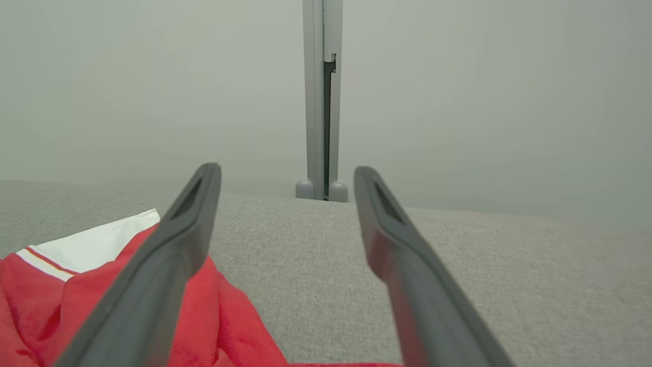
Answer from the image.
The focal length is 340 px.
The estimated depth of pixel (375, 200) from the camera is 9.2 centimetres.
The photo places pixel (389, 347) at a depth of 23.9 centimetres.
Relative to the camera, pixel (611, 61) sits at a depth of 54.2 centimetres.
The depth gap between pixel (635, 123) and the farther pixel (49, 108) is 13.4 centimetres.
